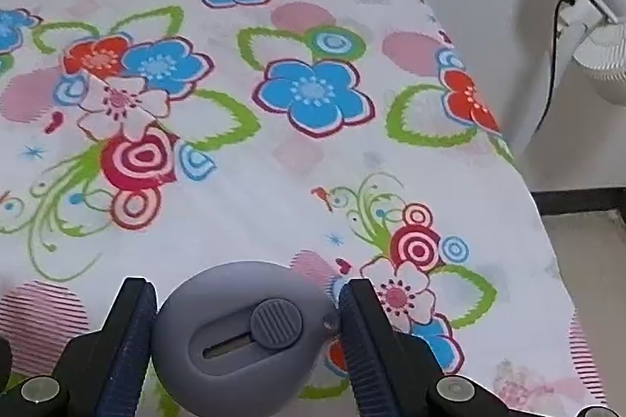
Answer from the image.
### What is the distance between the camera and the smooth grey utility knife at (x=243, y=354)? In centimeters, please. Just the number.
11.0

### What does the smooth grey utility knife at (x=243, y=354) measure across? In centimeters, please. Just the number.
3.8

